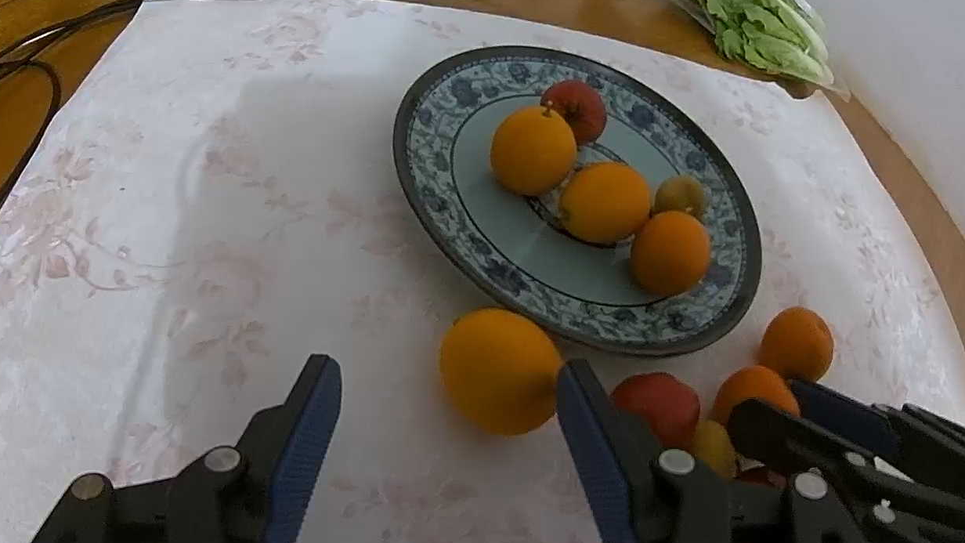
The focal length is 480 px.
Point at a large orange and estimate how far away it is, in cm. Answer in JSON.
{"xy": [500, 371], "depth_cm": 12.4}
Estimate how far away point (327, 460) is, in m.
0.12
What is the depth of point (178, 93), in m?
0.20
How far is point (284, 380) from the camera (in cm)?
13.7
